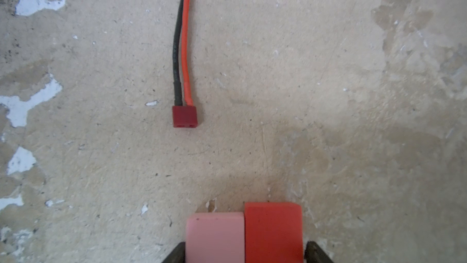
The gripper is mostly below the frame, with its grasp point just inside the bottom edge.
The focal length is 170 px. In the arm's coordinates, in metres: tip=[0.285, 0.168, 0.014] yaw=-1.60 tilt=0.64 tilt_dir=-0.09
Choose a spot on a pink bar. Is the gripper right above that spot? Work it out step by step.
Pink bar: at (214, 254)
Spot straight below the gripper: (244, 253)
Error right in the picture: about -0.016 m
Error up in the picture: about 0.003 m
Picture right, in the arm's axes = (cos(yaw), sin(yaw)) = (cos(-1.60), sin(-1.60)) = (-0.029, -1.000)
Picture up, in the arm's axes = (-sin(yaw), cos(yaw)) = (1.000, -0.029)
Move = error right * picture right + error up * picture up = -0.016 * (-0.029, -1.000) + 0.003 * (1.000, -0.029) = (0.003, 0.016) m
New position = tip + move = (0.285, 0.168) + (0.003, 0.016) = (0.288, 0.184) m
Distance to move = sqrt(0.003^2 + 0.016^2) = 0.016 m
Lined up (within 0.02 m)? 0.016 < 0.02, so yes
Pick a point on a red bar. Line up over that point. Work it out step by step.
Red bar: at (273, 249)
Spot straight below the gripper: (244, 253)
Error right in the picture: about 0.014 m
Error up in the picture: about 0.004 m
Picture right, in the arm's axes = (cos(yaw), sin(yaw)) = (cos(-1.60), sin(-1.60)) = (-0.029, -1.000)
Picture up, in the arm's axes = (-sin(yaw), cos(yaw)) = (1.000, -0.029)
Move = error right * picture right + error up * picture up = 0.014 * (-0.029, -1.000) + 0.004 * (1.000, -0.029) = (0.004, -0.014) m
New position = tip + move = (0.285, 0.168) + (0.004, -0.014) = (0.289, 0.154) m
Distance to move = sqrt(0.004^2 + (-0.014)^2) = 0.015 m
Lined up to begin with (within 0.02 m)? 0.015 < 0.02, so yes
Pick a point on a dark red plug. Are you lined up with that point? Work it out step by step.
Dark red plug: at (184, 116)
Spot straight below the gripper: (244, 253)
Error right in the picture: about -0.035 m
Error up in the picture: about 0.071 m
Picture right, in the arm's axes = (cos(yaw), sin(yaw)) = (cos(-1.60), sin(-1.60)) = (-0.029, -1.000)
Picture up, in the arm's axes = (-sin(yaw), cos(yaw)) = (1.000, -0.029)
Move = error right * picture right + error up * picture up = -0.035 * (-0.029, -1.000) + 0.071 * (1.000, -0.029) = (0.072, 0.033) m
New position = tip + move = (0.285, 0.168) + (0.072, 0.033) = (0.357, 0.201) m
Distance to move = sqrt(0.072^2 + 0.033^2) = 0.079 m
Lined up (within 0.02 m)? 0.079 >= 0.02, so no
